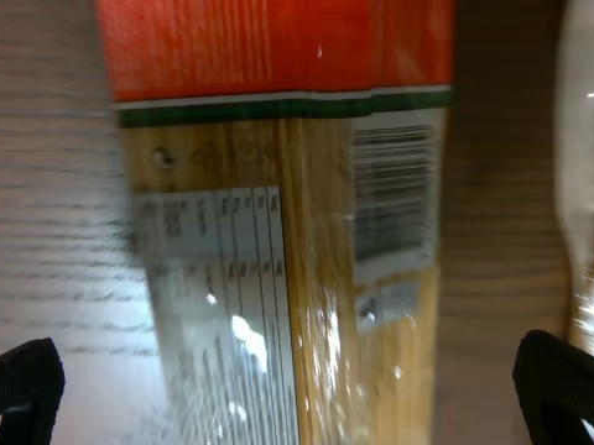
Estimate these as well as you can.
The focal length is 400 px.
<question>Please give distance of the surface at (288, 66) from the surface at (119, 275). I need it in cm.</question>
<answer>8.7 cm.</answer>
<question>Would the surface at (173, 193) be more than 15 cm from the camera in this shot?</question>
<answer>No.</answer>
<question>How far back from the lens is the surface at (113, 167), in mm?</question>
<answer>121 mm.</answer>
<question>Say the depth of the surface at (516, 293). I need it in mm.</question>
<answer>144 mm.</answer>
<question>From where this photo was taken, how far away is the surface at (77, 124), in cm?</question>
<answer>11.7 cm.</answer>
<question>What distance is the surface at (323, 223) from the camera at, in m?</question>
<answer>0.098 m.</answer>
